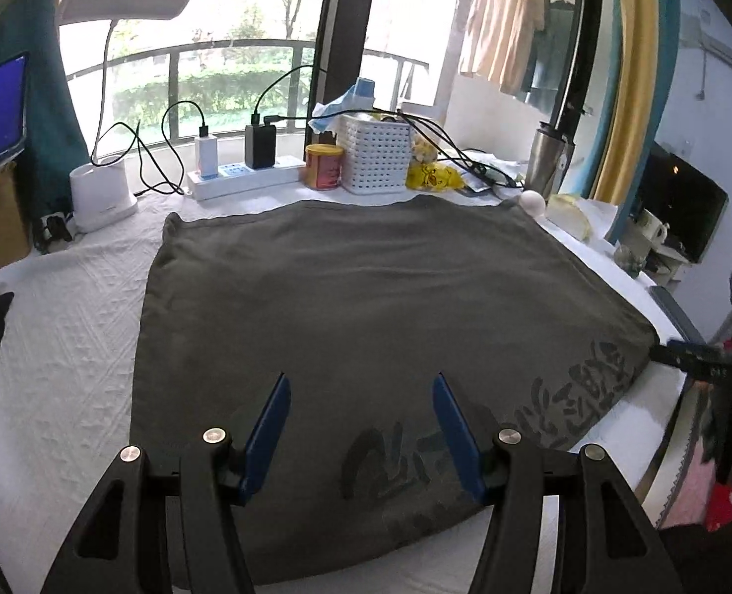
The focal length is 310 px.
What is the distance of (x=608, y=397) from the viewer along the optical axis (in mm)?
198

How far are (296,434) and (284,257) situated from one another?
0.168m

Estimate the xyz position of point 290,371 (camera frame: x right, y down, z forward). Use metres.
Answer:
(-0.048, 0.048, 0.188)

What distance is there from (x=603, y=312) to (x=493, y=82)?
141.7cm

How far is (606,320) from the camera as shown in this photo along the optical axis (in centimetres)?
27.6

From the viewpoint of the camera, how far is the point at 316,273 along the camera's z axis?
26.5 centimetres

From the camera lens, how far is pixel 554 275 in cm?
32.3

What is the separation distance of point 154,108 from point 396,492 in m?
2.058

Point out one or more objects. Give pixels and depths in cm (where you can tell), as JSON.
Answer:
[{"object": "white textured tablecloth", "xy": [66, 329]}, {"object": "dark olive-grey cotton garment", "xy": [365, 294], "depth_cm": 25.7}]

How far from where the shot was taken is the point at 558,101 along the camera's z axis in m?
0.740

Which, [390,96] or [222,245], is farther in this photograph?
[390,96]

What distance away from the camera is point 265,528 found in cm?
11.0

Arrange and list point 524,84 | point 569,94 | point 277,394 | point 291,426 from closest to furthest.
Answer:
point 277,394 < point 291,426 < point 569,94 < point 524,84

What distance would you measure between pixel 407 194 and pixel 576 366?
13.96 inches

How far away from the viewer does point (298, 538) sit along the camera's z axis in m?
0.110

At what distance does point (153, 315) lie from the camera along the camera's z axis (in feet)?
0.655

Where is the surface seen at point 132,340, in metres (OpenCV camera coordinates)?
(-0.177, 0.033, 0.182)
